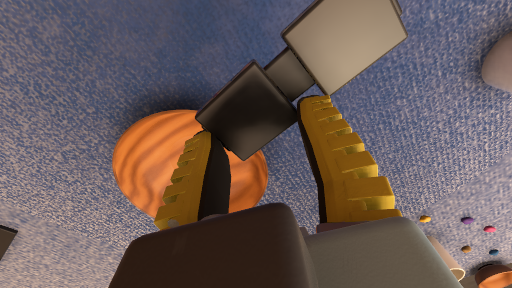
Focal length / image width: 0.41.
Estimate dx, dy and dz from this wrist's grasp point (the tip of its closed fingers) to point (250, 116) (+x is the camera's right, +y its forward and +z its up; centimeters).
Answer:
(-0.6, -0.9, 1.2)

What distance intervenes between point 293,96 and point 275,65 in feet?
0.07

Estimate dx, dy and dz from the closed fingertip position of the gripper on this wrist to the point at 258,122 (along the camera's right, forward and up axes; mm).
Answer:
(-1, -7, 8)

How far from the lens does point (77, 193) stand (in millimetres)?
396

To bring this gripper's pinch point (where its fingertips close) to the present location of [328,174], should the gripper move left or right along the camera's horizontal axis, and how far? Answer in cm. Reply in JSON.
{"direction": "right", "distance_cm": 2.3}

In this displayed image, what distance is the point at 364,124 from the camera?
1.158 feet

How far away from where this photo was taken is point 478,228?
0.52 m

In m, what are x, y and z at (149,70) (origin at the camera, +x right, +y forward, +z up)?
(-0.141, 0.291, 0.097)

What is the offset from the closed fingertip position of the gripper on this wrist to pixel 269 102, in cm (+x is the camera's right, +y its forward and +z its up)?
(0.5, -1.3, 1.9)

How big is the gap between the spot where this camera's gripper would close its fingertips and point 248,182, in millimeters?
242

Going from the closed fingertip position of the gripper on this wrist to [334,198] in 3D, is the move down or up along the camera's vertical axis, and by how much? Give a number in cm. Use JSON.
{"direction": "down", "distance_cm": 2.3}

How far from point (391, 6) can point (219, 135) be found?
0.11 metres

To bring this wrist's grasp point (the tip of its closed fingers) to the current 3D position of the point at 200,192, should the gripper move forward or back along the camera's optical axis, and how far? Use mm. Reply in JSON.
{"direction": "back", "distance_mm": 45}

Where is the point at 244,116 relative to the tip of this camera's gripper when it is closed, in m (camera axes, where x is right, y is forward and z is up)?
(-0.010, -0.009, 0.012)

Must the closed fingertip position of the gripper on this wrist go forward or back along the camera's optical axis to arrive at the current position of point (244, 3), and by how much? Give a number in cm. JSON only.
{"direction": "forward", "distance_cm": 11.5}

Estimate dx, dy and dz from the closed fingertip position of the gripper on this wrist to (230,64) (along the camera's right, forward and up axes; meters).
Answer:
(-0.037, 0.150, 0.101)

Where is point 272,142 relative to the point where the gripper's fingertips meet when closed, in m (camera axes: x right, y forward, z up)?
(0.024, 0.219, -0.003)

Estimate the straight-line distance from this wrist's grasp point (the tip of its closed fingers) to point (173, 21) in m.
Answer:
0.21

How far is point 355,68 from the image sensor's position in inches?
4.74

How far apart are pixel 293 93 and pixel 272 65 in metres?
0.02
